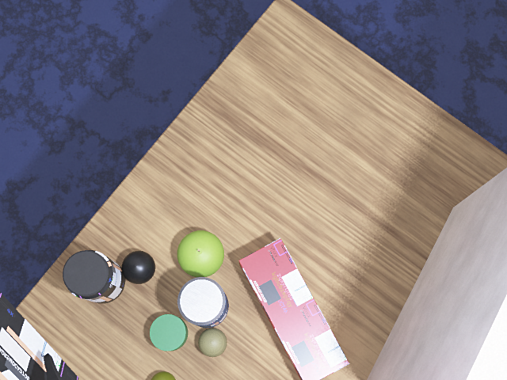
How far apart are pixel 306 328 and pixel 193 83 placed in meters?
1.01

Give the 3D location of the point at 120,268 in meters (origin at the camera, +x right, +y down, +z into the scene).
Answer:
(-0.200, 0.118, 1.146)

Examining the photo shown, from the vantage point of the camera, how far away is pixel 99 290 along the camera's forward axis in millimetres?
1048

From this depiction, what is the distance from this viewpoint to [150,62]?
1.97 metres

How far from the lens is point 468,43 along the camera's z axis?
1.97 m

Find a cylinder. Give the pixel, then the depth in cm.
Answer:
[169, 332], 112.4 cm

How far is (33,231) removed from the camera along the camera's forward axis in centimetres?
188.1

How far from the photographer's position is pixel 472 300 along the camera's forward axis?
29.64 inches

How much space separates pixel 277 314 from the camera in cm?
109.2

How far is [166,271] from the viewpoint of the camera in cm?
117.9

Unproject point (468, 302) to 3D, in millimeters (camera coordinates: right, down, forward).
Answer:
(215, 112, 766)

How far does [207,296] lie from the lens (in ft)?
3.44

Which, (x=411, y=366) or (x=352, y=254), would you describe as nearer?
(x=411, y=366)

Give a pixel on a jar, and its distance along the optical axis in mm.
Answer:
(93, 277), 1050 mm

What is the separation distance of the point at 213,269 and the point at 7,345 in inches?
13.19

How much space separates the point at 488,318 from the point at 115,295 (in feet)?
2.07

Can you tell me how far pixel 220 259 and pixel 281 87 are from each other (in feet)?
0.99

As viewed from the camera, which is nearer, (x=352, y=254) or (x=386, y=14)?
(x=352, y=254)

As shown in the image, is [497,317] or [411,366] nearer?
[497,317]
